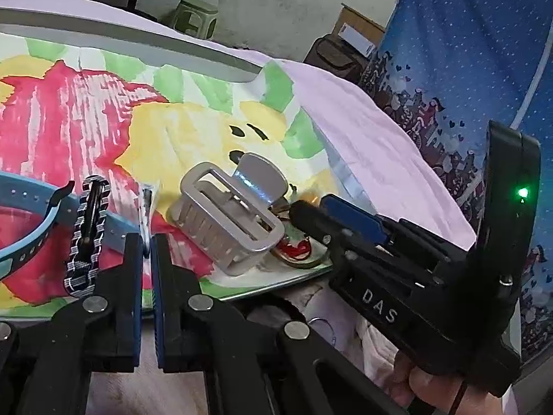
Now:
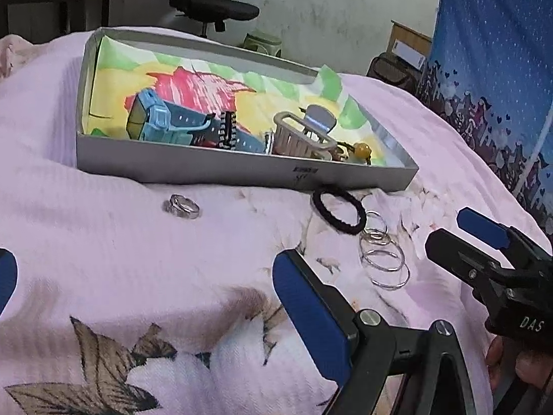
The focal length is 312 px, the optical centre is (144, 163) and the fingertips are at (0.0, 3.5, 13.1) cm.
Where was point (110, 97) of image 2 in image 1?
out of view
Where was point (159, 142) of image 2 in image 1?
out of view
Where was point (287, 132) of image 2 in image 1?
[200, 214]
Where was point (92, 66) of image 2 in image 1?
out of view
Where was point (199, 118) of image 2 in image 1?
[43, 201]
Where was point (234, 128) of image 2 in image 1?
[104, 215]
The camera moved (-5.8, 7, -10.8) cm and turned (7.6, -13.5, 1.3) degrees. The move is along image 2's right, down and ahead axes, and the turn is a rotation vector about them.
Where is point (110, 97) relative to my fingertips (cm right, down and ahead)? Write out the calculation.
Match in image 1: out of view, so can't triangulate
Depth by eye: about 29.0 cm
Right of the camera: about -3.2 cm
Down from the camera: about -6.3 cm
From the fingertips = (right, down, depth) - fingertips = (-3.2, -6.3, 29.0) - (0.0, 3.5, 13.1) = (-3.2, -9.8, 15.9) cm
Between the fingers? no
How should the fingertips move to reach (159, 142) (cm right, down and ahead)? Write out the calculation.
Match in image 1: out of view, so can't triangulate
Depth by eye: about 20.2 cm
Right of the camera = (x - centre x) * depth / focal length = (159 - 144) * 20.2 / 312 = 1.0 cm
Down from the camera = (y - centre y) * depth / focal length = (142 - 163) * 20.2 / 312 = -1.4 cm
From the fingertips = (right, down, depth) - fingertips = (1.0, -1.4, 20.2) - (0.0, 3.5, 13.1) = (1.0, -4.9, 7.1) cm
Between the fingers? no
